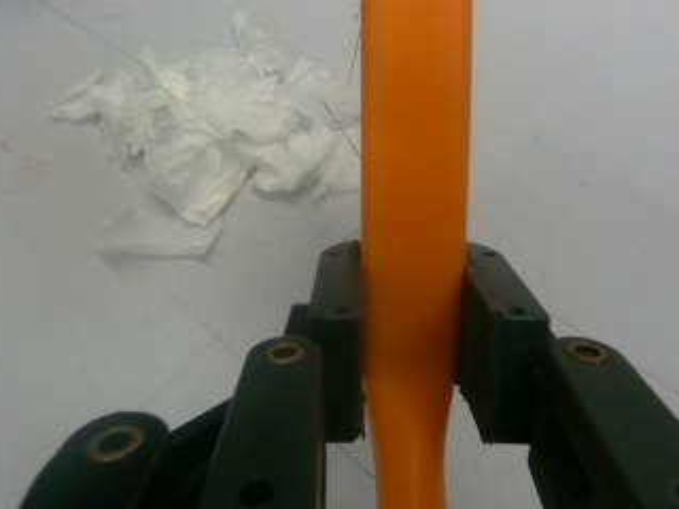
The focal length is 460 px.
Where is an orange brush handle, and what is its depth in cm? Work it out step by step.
Position in the image: (414, 58)
Endpoints: (363, 253), (463, 254)
Span in the image = sqrt((463 - 363)^2 + (254 - 253)^2) = 100 px
True span: about 2.0 cm
Depth = focal length * true span / span in the image = 460 * 2.0 / 100 = 9.2 cm
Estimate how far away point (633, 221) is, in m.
0.209
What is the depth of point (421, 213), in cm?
9.0
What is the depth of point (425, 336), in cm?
9.3
